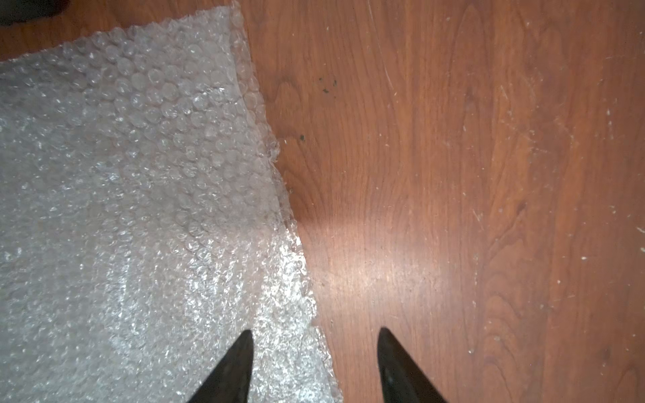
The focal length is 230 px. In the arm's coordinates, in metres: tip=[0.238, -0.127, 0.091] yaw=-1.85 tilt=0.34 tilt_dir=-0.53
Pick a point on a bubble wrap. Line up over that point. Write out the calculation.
Bubble wrap: pixel (151, 252)
Going straight down, the gripper lands at: (309, 262)
Gap right in the picture ≈ -0.110 m
Gap up in the picture ≈ 0.012 m
Picture right, in the arm's axes = (cos(yaw), sin(yaw)) = (cos(-1.85), sin(-1.85)) = (-0.276, -0.961)
Picture up, in the arm's axes = (-sin(yaw), cos(yaw)) = (0.961, -0.276)
Move = gap right × picture right + gap up × picture up = -0.110 × (-0.276, -0.961) + 0.012 × (0.961, -0.276) = (0.042, 0.102) m
Target = tip + move = (0.238, -0.127) + (0.042, 0.102) = (0.280, -0.025) m
Distance to move = √(0.042² + 0.102²) = 0.110 m
Lined up before moving (within 0.02 m)? 0.110 ≥ 0.02, so no
